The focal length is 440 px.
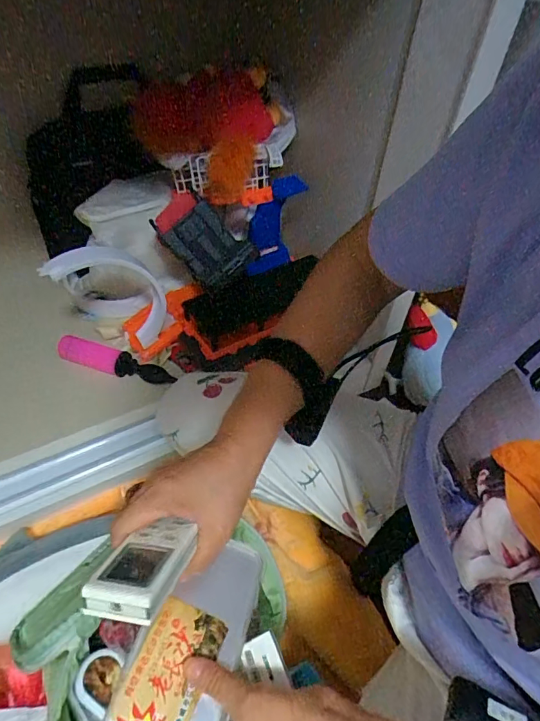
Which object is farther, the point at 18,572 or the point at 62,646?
the point at 18,572

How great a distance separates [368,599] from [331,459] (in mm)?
263

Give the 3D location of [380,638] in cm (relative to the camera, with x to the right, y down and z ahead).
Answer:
(14.5, 36.6, 58.5)

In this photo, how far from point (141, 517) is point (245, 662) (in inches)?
5.55

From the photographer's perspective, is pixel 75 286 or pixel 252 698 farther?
pixel 75 286

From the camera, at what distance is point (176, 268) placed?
87.9 centimetres

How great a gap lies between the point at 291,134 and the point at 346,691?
85.6 centimetres

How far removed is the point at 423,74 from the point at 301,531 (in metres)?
0.658

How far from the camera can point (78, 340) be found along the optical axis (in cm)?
85.2

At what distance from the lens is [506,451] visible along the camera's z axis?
244mm

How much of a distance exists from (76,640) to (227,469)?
0.225 m

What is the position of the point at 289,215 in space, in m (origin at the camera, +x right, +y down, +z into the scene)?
(0.037, -0.275, 0.848)

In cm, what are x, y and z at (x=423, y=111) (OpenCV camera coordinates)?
(21.3, -34.6, 61.6)

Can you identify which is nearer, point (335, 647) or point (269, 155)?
point (335, 647)

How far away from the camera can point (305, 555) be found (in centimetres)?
65.5

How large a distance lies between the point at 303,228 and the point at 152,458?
513mm

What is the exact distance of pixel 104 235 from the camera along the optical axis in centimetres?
92.6

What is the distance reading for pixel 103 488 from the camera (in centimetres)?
68.9

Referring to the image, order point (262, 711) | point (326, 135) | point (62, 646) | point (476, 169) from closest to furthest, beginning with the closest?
1. point (262, 711)
2. point (476, 169)
3. point (62, 646)
4. point (326, 135)

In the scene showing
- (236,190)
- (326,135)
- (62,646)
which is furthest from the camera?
(236,190)

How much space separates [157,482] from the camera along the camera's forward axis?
0.331 metres

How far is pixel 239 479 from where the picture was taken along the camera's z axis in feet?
1.152

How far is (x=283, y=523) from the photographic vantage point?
685 millimetres
